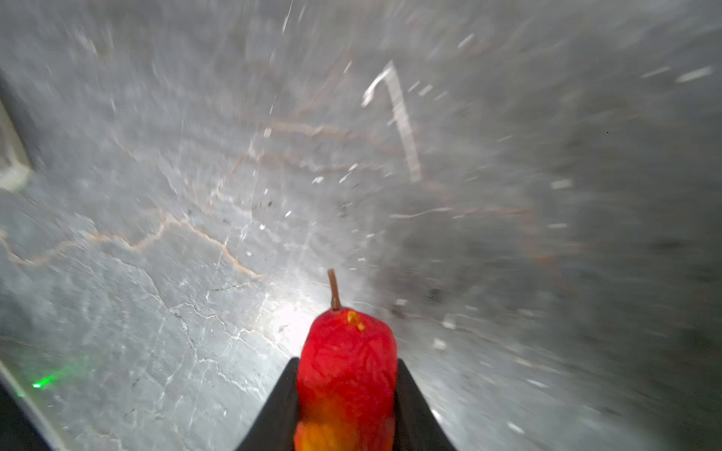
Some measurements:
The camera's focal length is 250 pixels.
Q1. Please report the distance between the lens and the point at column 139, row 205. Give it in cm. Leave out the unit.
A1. 18.2

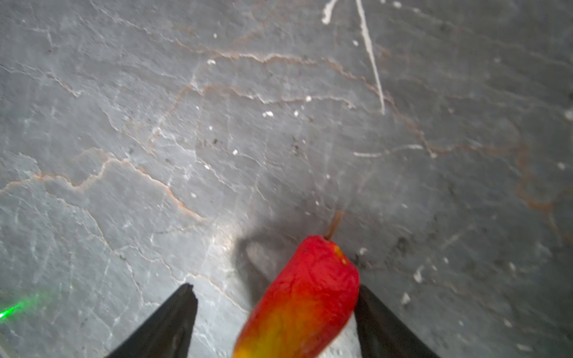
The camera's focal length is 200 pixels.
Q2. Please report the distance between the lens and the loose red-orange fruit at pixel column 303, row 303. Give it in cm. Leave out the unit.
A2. 7.8

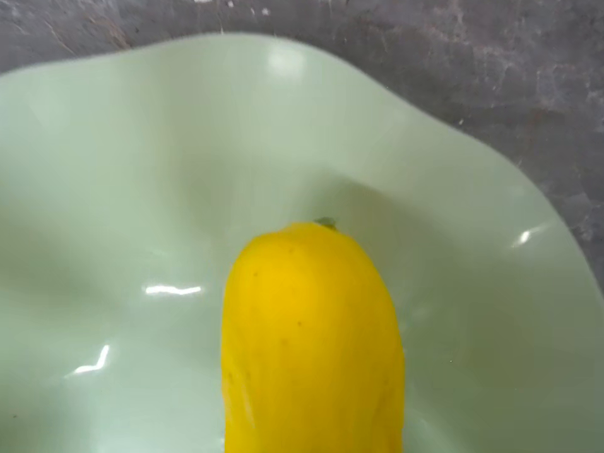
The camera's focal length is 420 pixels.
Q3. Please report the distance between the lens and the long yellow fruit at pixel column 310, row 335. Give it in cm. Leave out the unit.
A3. 8.5

